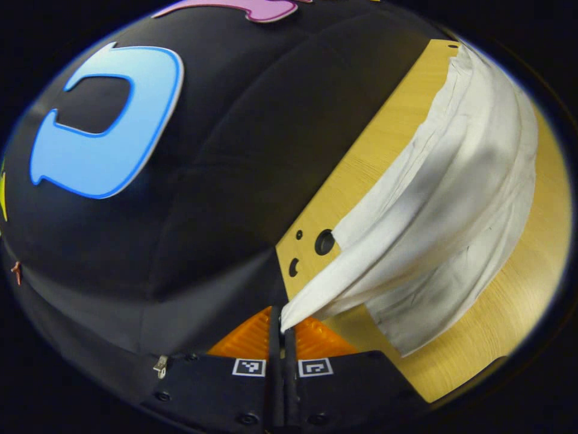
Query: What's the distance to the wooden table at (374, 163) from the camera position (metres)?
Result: 0.330
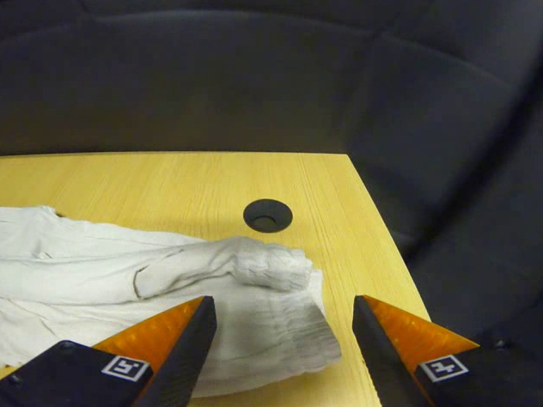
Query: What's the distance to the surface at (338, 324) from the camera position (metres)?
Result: 0.208
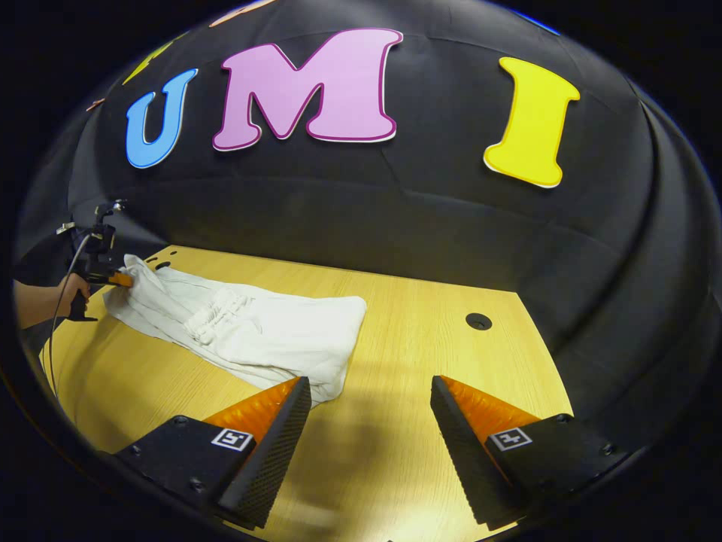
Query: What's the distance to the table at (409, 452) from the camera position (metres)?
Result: 0.196
